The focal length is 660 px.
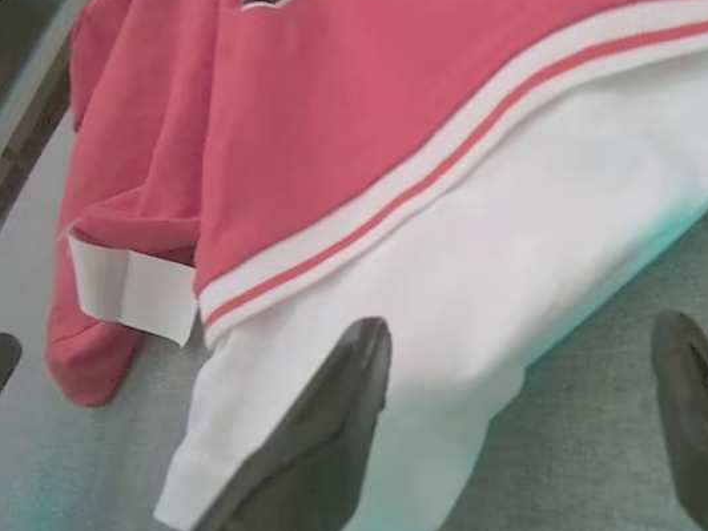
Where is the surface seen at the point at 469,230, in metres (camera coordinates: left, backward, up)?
(-0.024, -0.135, 0.007)

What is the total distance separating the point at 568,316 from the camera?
0.11m

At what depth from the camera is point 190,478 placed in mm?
172

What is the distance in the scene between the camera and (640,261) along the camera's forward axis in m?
0.11

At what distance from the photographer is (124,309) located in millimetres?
241

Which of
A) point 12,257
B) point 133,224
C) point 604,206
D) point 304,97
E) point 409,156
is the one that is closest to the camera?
point 604,206

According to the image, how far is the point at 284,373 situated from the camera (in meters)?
0.17

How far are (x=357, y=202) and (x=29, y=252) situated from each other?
326mm

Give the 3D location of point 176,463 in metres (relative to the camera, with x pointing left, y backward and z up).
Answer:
(0.043, -0.176, -0.050)

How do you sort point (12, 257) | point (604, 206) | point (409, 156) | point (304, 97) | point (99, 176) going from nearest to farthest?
point (604, 206)
point (409, 156)
point (304, 97)
point (99, 176)
point (12, 257)

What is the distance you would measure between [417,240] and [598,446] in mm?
64

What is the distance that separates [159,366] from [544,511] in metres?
0.17

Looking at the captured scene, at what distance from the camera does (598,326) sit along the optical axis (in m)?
0.12

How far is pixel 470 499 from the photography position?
128mm

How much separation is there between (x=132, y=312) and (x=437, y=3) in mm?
143

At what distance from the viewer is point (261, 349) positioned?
17.9cm

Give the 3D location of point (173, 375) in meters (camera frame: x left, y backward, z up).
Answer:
(0.058, -0.237, -0.037)

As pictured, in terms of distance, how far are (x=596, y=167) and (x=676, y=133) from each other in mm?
15

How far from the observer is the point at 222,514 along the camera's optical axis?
0.243 feet

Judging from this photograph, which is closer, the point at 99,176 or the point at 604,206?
the point at 604,206

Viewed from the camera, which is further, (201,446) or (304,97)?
(304,97)

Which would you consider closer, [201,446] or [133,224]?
[201,446]

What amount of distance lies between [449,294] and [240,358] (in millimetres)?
75
